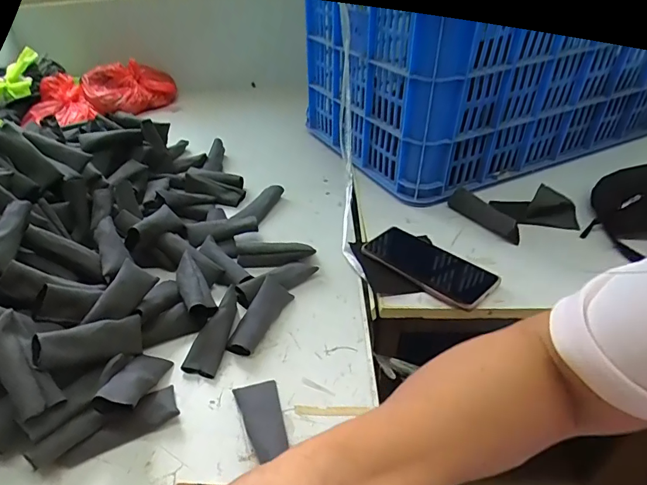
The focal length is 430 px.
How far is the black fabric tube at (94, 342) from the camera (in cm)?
43.6
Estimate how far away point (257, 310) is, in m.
0.489
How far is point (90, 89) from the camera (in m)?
0.999
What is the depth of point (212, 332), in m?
0.473
